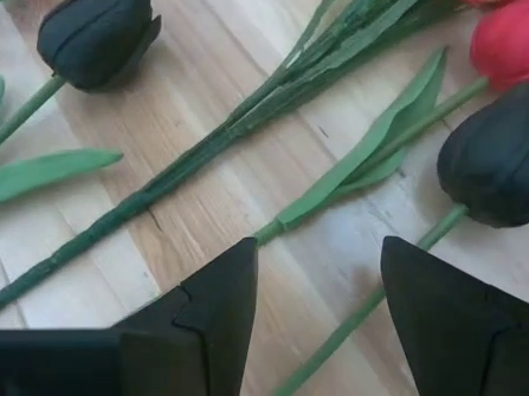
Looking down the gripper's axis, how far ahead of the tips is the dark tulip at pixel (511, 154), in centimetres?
0.8
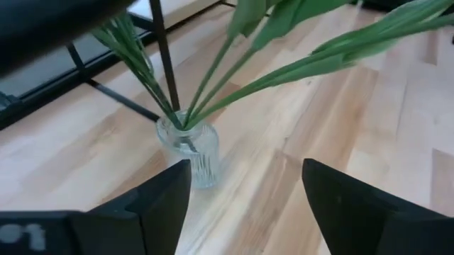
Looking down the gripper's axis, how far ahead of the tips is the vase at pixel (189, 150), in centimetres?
9.6
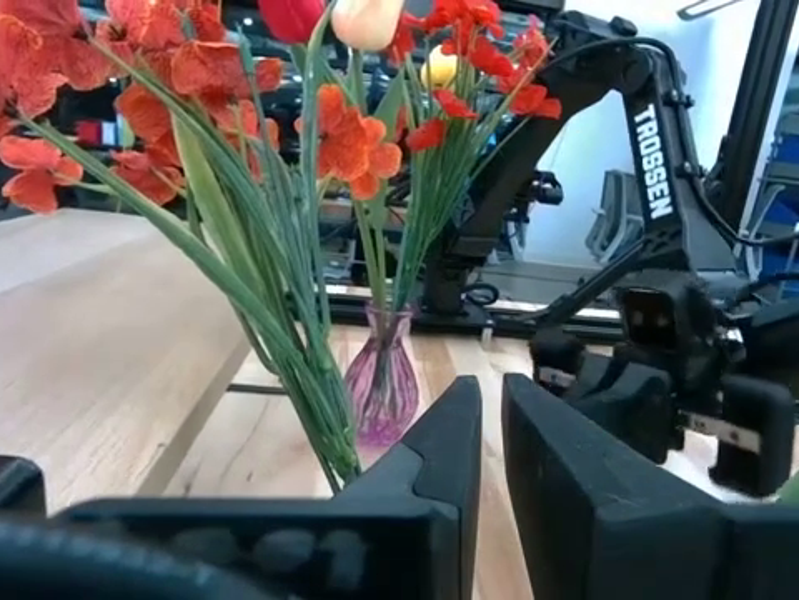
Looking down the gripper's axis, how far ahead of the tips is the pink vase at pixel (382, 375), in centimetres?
27.7
